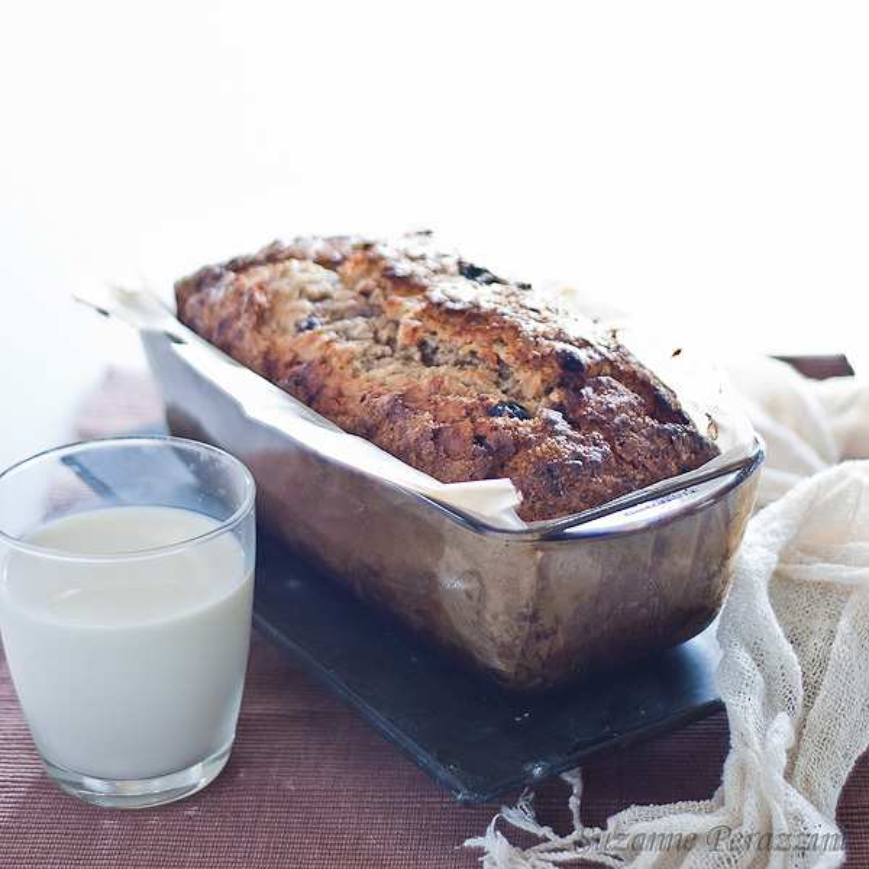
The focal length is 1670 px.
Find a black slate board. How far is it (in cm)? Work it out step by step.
Location: (462, 703)
Opposite edges: (254, 620), (714, 711)
Size in pixels = sqrt((714 - 254)^2 + (711 - 620)^2) = 469 px
True size: about 16.9 cm
Depth = focal length * true size / size in pixels = 1670 * 16.9 / 469 = 60.2 cm
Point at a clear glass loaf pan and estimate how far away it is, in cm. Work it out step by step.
Location: (472, 562)
Opposite edges: (173, 432), (711, 619)
Size in pixels = sqrt((711 - 173)^2 + (619 - 432)^2) = 570 px
True size: about 20.2 cm
Depth = focal length * true size / size in pixels = 1670 * 20.2 / 570 = 59.2 cm
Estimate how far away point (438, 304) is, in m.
0.68
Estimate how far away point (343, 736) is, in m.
0.62
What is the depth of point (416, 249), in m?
0.73
